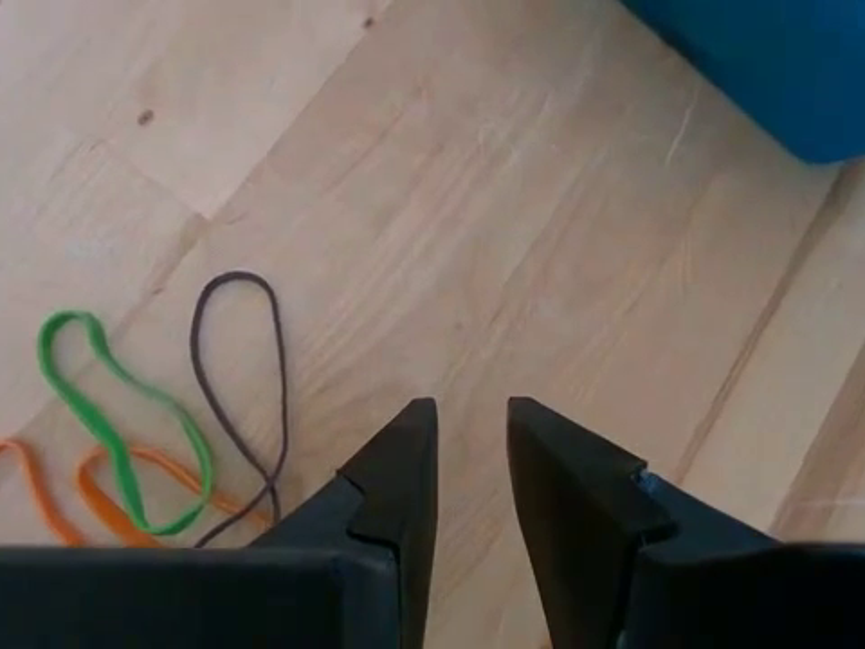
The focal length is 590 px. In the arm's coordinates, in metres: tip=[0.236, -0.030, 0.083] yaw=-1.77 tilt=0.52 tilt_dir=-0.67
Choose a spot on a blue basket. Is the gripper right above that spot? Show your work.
Blue basket: pixel (853, 73)
Spot straight below the gripper: (377, 416)
Gap right in the picture ≈ 0.151 m
Gap up in the picture ≈ 0.114 m
Picture right, in the arm's axes = (cos(yaw), sin(yaw)) = (cos(-1.77), sin(-1.77)) = (-0.198, -0.980)
Picture up, in the arm's axes = (-sin(yaw), cos(yaw)) = (0.980, -0.198)
Move = gap right × picture right + gap up × picture up = 0.151 × (-0.198, -0.980) + 0.114 × (0.980, -0.198) = (0.082, -0.171) m
New position = tip + move = (0.236, -0.030) + (0.082, -0.171) = (0.318, -0.201) m
Distance to move = √(0.082² + (-0.171)²) = 0.190 m
Lined up (within 0.02 m)? 0.190 ≥ 0.02, so no
